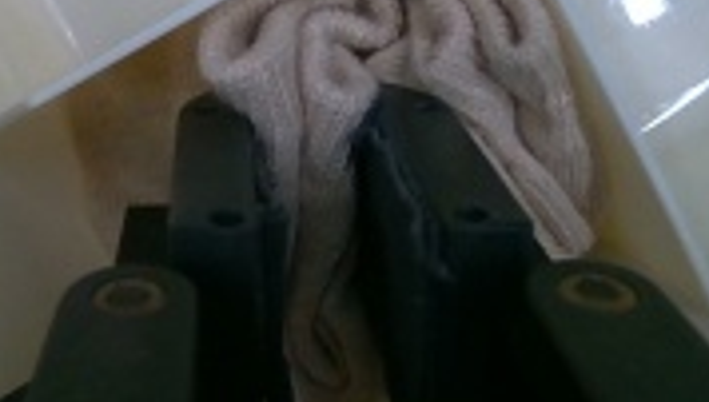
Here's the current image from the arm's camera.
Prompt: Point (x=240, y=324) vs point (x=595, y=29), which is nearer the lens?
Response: point (x=240, y=324)

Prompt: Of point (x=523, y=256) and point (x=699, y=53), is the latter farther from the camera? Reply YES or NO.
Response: YES

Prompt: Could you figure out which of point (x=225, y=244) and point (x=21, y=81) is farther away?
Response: point (x=21, y=81)

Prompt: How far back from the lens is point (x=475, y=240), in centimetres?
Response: 7.8

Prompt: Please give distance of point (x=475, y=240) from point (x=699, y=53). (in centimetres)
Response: 8.4

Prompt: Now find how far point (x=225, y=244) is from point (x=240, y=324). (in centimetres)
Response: 0.8

